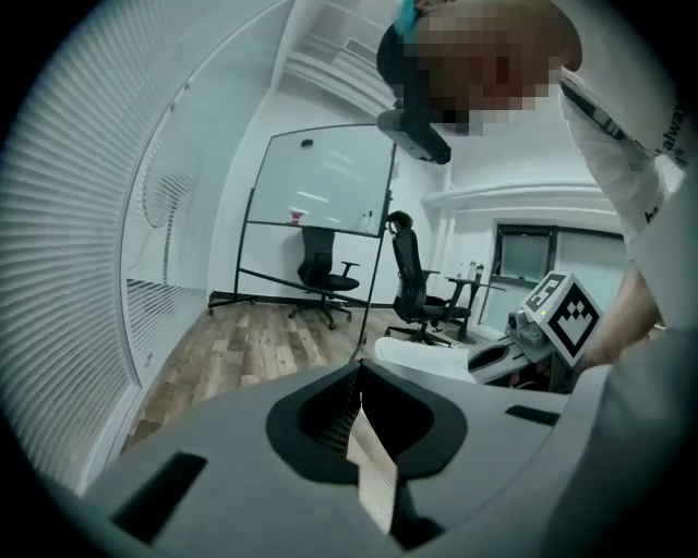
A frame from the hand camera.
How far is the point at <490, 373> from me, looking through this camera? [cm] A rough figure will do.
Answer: Along the camera's viewing axis, the point at <490, 373> is 13 centimetres out.
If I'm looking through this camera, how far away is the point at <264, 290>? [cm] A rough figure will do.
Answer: Looking through the camera, the point at <264, 290> is about 166 centimetres away.
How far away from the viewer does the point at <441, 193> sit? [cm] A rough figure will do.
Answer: The point at <441, 193> lies at roughly 226 centimetres from the camera.
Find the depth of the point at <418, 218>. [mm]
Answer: From the viewpoint of this photo, the point at <418, 218> is 2641 millimetres away.
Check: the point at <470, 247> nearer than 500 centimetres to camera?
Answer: Yes.
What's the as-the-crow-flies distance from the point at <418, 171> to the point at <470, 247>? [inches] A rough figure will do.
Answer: As the crow flies, the point at <418, 171> to the point at <470, 247> is 62 inches.
